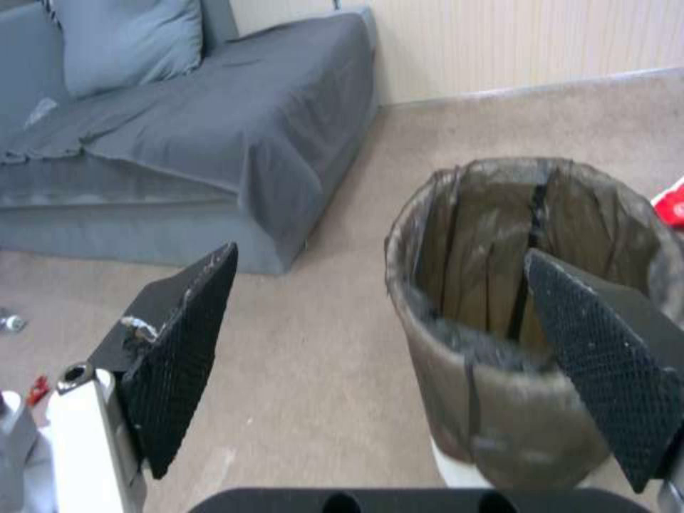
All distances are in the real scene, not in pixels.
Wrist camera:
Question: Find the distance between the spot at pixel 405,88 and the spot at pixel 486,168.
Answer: 98.9 centimeters

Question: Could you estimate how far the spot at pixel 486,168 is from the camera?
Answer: 41.6 centimeters

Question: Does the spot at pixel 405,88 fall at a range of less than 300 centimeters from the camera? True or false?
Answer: True

